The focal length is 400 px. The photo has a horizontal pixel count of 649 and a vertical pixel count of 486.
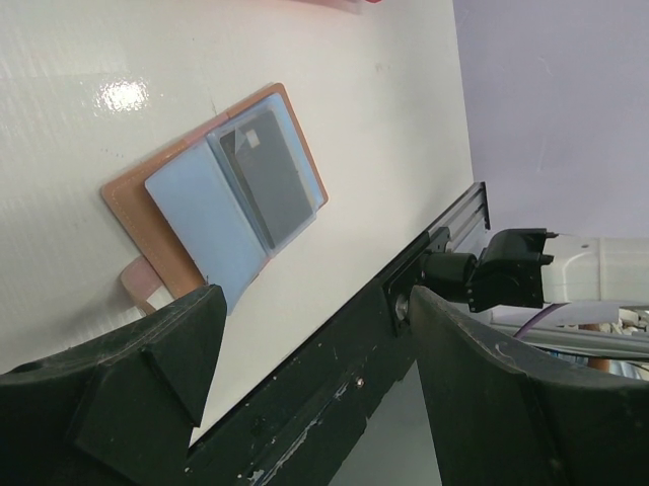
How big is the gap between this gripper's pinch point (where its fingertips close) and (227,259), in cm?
11.4

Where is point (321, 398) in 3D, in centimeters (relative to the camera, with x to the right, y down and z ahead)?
(-0.6, 13.4, 35.0)

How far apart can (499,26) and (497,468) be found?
2.292 ft

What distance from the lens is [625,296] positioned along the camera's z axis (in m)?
0.369

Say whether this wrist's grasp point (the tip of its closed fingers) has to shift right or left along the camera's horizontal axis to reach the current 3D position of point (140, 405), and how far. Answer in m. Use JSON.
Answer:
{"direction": "left", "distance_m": 0.035}

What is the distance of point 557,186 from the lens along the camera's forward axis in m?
0.662

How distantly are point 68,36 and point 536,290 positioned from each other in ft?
1.396

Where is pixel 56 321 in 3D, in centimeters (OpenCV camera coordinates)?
(-12.8, 3.5, 18.4)

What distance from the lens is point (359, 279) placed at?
0.399 meters

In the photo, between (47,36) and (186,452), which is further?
(47,36)

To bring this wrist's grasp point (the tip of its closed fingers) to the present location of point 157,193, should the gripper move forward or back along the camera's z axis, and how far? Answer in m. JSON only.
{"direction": "forward", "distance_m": 0.058}

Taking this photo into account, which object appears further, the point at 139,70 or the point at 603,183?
the point at 603,183

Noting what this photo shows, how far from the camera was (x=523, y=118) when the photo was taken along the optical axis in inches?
25.37

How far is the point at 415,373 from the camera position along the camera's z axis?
504 mm

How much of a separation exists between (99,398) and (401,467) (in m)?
0.483

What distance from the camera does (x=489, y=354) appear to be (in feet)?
0.265

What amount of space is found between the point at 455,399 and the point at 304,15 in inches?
12.90

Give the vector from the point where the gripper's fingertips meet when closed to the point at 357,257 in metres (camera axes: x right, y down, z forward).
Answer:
(0.033, -0.005, 0.245)

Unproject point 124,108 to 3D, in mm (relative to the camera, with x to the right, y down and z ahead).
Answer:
(-108, -73, 208)

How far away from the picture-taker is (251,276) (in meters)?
0.268

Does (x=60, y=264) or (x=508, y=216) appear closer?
(x=60, y=264)

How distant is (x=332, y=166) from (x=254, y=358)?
0.178 meters

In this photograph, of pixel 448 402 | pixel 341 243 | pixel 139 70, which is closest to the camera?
pixel 448 402

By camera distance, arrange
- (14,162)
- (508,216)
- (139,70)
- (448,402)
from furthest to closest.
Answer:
1. (508,216)
2. (139,70)
3. (14,162)
4. (448,402)

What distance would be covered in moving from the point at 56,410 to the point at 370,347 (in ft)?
1.234

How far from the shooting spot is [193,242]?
0.227 meters

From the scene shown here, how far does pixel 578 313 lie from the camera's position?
748 millimetres
